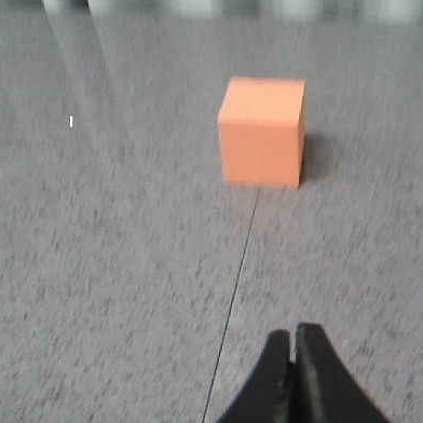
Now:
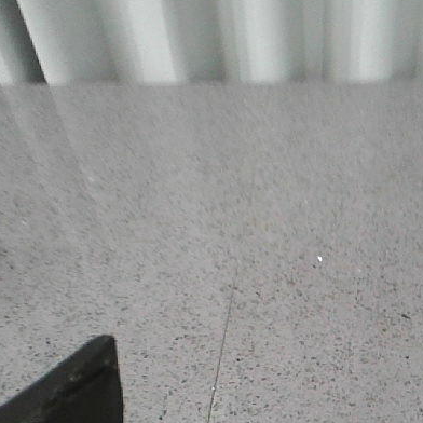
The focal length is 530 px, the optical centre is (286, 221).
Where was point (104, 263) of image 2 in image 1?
[144, 158]
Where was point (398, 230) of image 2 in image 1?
[418, 143]
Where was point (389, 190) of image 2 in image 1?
[411, 111]
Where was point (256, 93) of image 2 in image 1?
[287, 27]
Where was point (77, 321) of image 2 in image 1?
[120, 200]
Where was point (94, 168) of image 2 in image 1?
[134, 83]
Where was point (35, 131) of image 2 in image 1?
[78, 50]
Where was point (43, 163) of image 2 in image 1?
[87, 77]
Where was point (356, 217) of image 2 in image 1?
[379, 132]
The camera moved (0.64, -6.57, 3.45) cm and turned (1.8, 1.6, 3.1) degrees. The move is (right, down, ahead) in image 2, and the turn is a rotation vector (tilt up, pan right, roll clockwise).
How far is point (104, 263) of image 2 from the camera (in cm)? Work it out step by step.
In image 1: (144, 158)
Lens distortion: small
Without the rotation = (144, 158) rotated by (-1.8, -1.6, -3.1) degrees = (126, 183)
Shift in y = 183 - 263 = -80 px
Pixels from centre = 183 - 221 = -38 px
Depth = (focal length × move down - pixels from centre × move ahead) / shift = (530 × (-6.57) - (-38) × 3.45) / (-80) = (-3482.1 - (-131.1)) / (-80) = -3351 / (-80) = 41.9 cm
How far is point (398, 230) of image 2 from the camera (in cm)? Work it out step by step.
In image 1: (418, 143)
Lens distortion: small
Without the rotation = (418, 143) rotated by (-1.8, -1.6, -3.1) degrees = (398, 154)
Shift in y = 154 - 230 = -76 px
Pixels from centre = 154 - 221 = -67 px
Depth = (focal length × move down - pixels from centre × move ahead) / shift = (530 × (-6.57) - (-67) × 3.45) / (-76) = (-3482.1 - (-231.15)) / (-76) = -3250.95 / (-76) = 42.8 cm
